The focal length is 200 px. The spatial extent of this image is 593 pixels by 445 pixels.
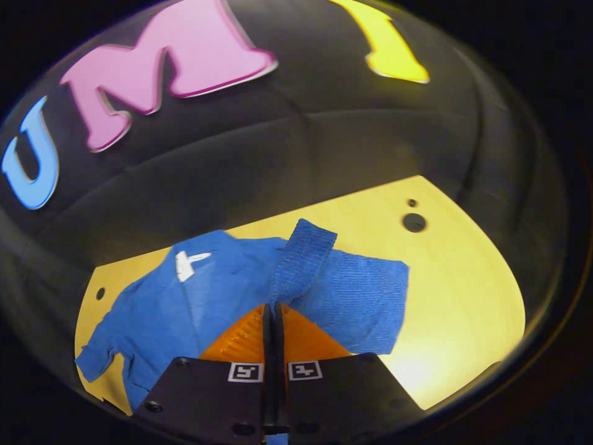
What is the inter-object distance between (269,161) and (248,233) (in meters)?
0.186

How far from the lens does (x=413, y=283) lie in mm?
244

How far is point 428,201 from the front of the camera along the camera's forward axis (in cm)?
36.1

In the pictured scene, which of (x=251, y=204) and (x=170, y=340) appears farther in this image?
(x=251, y=204)

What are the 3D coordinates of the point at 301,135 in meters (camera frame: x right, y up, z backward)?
(0.013, 0.179, -0.331)

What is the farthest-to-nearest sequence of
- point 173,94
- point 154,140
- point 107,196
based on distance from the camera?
point 107,196, point 154,140, point 173,94

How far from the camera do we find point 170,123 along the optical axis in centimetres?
24.9

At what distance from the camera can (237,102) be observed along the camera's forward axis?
25.7cm

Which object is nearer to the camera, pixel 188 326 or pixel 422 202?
pixel 188 326

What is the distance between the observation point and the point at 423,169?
17.28 inches

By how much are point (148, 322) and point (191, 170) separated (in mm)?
358

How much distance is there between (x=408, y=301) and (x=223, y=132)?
0.417 meters

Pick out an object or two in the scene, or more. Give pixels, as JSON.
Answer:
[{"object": "pale wooden table", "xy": [454, 278]}]

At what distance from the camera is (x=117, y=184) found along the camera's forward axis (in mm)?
294

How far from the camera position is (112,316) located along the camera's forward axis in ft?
0.865

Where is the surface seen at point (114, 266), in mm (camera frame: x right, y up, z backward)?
(-599, -165, -437)

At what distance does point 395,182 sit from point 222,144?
408 millimetres

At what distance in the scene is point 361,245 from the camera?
32.5 centimetres
